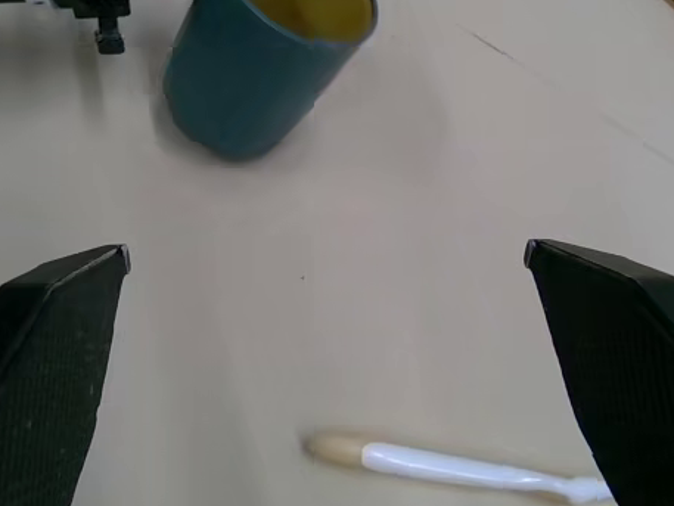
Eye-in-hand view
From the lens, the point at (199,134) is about 11.3 inches away.
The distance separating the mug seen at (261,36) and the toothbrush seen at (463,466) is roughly 8.1 inches.
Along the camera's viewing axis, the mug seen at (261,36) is 8.9 inches out.
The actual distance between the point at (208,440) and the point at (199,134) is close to 5.7 inches.
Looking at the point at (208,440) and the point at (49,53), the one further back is the point at (49,53).
